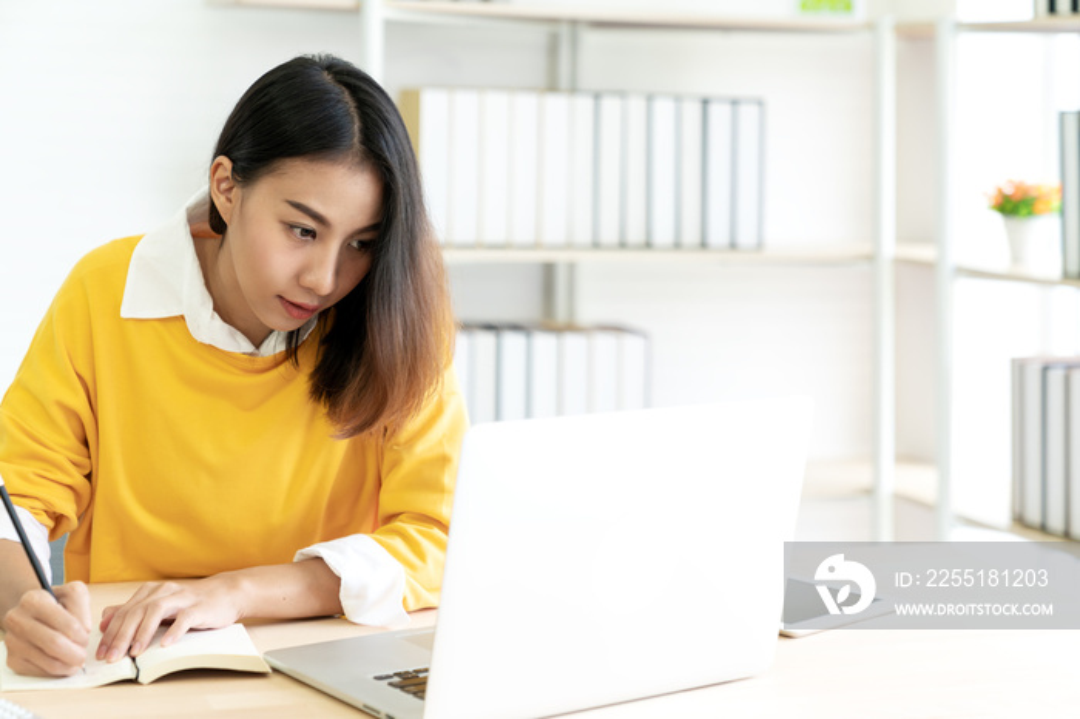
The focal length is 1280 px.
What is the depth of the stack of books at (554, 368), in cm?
252.1
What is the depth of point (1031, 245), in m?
2.387
